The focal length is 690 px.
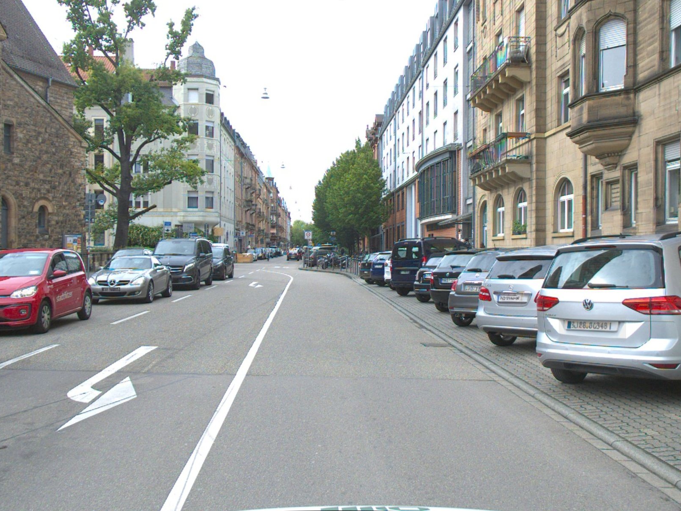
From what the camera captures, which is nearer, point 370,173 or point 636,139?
point 636,139

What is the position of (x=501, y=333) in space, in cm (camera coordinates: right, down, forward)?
(253, 116, 1082)

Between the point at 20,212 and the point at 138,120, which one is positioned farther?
the point at 138,120

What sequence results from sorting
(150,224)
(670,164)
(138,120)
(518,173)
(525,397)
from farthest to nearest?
(150,224)
(138,120)
(518,173)
(670,164)
(525,397)

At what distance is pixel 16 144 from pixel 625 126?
28.2m

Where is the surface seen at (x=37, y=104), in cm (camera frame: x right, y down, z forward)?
(-1551, -735, 3514)

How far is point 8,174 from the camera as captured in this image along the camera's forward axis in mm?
33515

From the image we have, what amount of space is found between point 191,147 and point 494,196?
46505 mm

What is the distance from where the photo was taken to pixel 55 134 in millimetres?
36324

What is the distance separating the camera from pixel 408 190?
220 feet

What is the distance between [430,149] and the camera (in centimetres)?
5278

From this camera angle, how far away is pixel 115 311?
16975 mm

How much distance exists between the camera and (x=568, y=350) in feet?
24.0

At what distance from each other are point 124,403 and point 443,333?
7.64 meters

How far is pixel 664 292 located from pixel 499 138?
862 inches

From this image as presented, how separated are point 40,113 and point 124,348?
28.8 metres

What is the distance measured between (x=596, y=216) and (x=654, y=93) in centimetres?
507

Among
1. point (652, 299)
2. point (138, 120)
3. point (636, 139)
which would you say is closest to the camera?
point (652, 299)

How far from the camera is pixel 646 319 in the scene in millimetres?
6710

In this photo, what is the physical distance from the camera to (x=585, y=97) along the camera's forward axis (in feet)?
66.3

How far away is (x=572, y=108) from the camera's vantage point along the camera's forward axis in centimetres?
2130

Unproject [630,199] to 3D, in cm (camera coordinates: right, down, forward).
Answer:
(849, -157, 2017)

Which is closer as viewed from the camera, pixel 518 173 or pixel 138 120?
pixel 518 173
